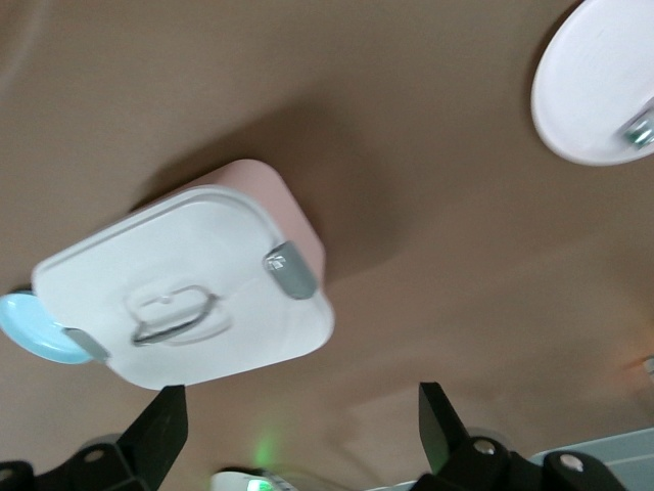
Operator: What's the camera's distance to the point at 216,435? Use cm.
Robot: 89.2 centimetres
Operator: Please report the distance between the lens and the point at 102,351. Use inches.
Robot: 20.0 inches
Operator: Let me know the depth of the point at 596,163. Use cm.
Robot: 44.2 centimetres
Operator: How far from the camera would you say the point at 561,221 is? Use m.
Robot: 0.503 metres
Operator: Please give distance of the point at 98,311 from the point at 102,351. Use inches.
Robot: 2.9 inches
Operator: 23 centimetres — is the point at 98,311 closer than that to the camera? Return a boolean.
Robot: false
